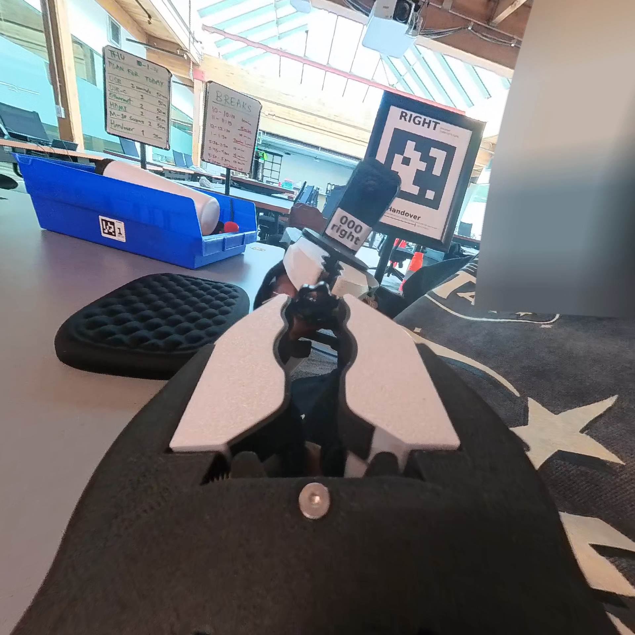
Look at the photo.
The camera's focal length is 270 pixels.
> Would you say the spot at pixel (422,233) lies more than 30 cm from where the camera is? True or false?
True.
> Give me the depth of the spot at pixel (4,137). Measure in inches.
71.9
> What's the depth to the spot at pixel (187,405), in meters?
0.072
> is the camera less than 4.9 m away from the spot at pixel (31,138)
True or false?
True.
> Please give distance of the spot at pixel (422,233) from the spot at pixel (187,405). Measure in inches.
25.7
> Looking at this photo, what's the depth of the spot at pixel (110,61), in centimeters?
112.1
